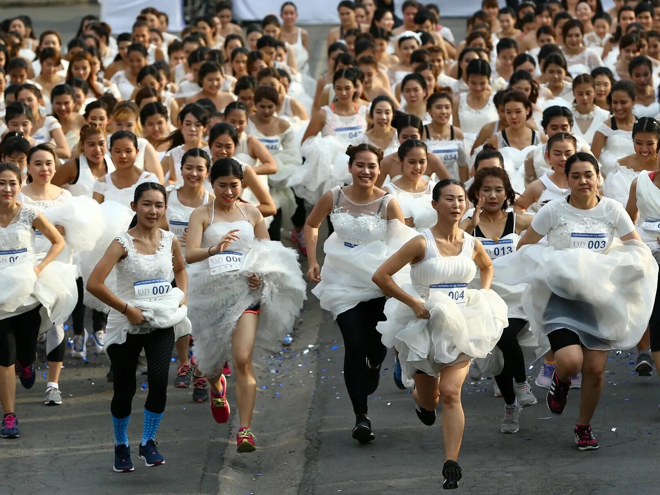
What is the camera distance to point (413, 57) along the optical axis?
28.3 m

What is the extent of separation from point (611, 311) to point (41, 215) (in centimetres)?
461

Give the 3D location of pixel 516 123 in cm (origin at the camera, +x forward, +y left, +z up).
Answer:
(2125, -166, 111)

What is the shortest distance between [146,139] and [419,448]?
24.3 ft

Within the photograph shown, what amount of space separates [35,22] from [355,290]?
3516 centimetres

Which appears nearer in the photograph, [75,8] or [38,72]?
[38,72]

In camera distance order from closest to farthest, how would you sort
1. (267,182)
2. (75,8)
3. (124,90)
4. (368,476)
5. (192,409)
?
(368,476) → (192,409) → (267,182) → (124,90) → (75,8)

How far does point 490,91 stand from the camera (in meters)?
25.5

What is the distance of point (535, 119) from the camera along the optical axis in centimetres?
2395

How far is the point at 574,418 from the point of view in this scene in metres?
16.5

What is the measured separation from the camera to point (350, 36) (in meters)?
33.9

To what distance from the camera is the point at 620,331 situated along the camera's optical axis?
48.4 ft

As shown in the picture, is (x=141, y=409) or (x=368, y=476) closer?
(x=368, y=476)

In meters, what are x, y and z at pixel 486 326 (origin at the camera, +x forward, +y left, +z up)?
(14.34, -0.94, -0.47)

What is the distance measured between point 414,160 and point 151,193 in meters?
3.31

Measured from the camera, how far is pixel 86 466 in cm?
1560

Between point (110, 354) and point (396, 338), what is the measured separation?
1.86 metres

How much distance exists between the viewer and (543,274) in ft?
49.6

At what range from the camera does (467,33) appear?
3744cm

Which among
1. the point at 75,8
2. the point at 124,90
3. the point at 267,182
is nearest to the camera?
the point at 267,182

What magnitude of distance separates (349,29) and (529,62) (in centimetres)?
862

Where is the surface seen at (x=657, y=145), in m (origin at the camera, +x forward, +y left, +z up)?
(17.22, -2.36, 0.74)

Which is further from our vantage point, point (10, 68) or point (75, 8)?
point (75, 8)
